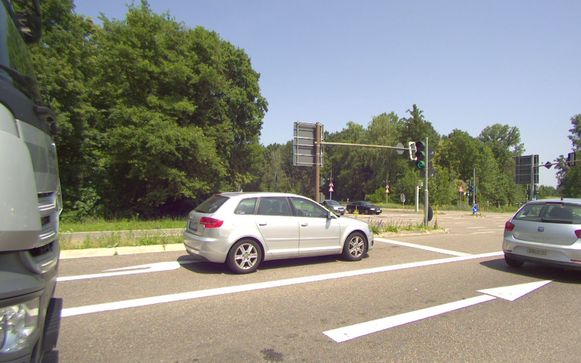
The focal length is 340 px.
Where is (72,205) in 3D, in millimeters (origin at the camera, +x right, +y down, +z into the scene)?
(-13288, 1406, 20509)

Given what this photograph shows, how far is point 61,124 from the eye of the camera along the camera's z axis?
717 inches

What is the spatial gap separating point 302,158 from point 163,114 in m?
9.50

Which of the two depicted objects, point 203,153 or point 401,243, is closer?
point 401,243

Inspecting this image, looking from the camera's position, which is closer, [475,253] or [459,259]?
[459,259]

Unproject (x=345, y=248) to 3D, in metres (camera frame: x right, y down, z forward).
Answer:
(1.14, 1.35, 6.98)

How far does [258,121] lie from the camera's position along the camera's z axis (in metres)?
32.4

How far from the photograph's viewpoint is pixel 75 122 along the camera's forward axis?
63.0 ft

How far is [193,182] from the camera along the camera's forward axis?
21.9 meters

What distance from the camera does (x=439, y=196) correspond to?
196ft

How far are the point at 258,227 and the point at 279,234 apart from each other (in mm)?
426

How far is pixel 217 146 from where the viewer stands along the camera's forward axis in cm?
2736

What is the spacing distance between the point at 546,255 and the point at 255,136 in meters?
35.6

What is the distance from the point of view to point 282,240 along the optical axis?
6328 millimetres

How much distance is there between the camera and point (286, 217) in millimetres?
6454

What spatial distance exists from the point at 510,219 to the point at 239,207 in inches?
205

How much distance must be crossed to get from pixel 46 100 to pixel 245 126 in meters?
19.0

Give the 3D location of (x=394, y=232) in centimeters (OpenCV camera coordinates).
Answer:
(363, 171, 1173)

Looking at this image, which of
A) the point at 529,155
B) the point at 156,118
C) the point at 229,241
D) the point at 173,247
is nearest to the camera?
the point at 229,241

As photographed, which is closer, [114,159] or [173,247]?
[173,247]

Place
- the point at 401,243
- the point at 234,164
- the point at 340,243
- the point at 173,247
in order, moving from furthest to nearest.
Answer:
the point at 234,164
the point at 401,243
the point at 173,247
the point at 340,243

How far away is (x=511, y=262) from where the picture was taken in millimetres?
6436

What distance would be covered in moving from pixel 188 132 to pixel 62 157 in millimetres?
9022
